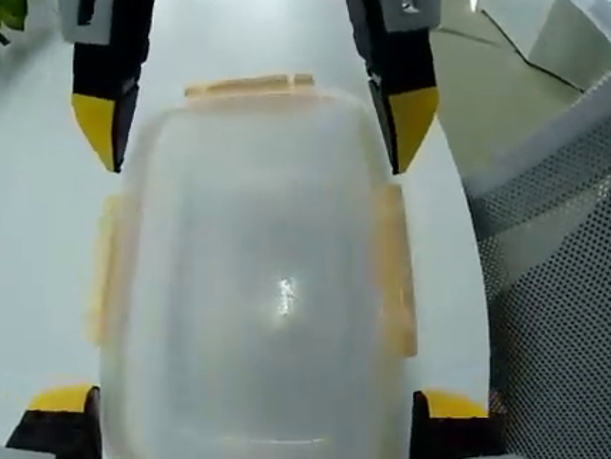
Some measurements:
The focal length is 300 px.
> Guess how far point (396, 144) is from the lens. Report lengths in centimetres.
11.7 centimetres
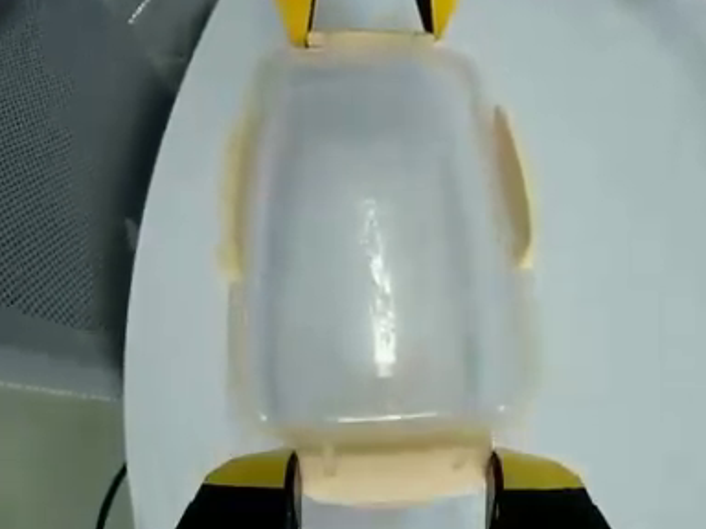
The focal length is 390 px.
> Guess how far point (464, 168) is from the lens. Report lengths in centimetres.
23.3 centimetres
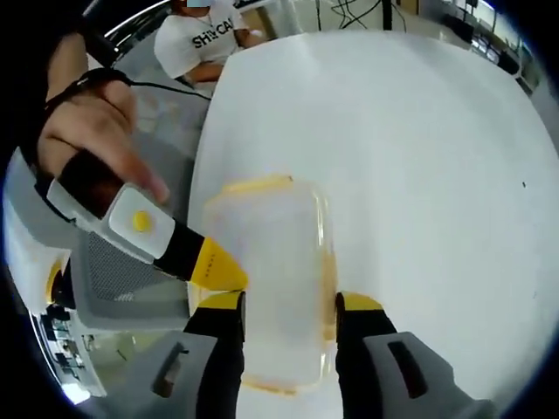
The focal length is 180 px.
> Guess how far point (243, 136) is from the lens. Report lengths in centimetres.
25.9 centimetres
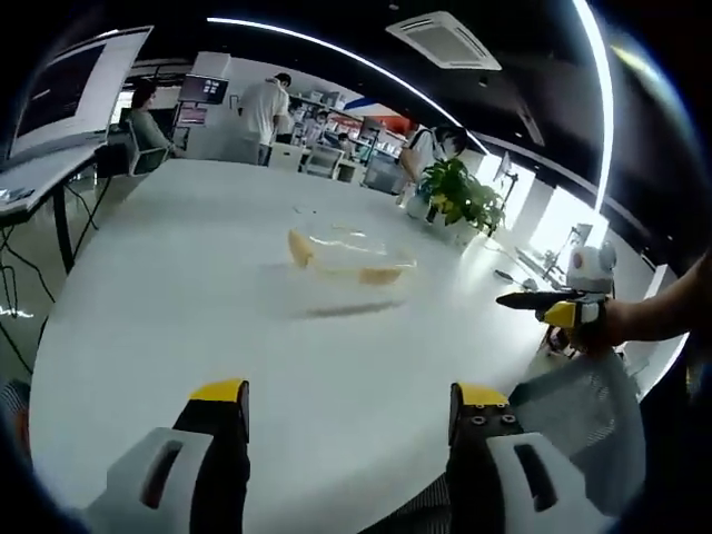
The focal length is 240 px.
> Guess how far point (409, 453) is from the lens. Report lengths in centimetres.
16.6 centimetres
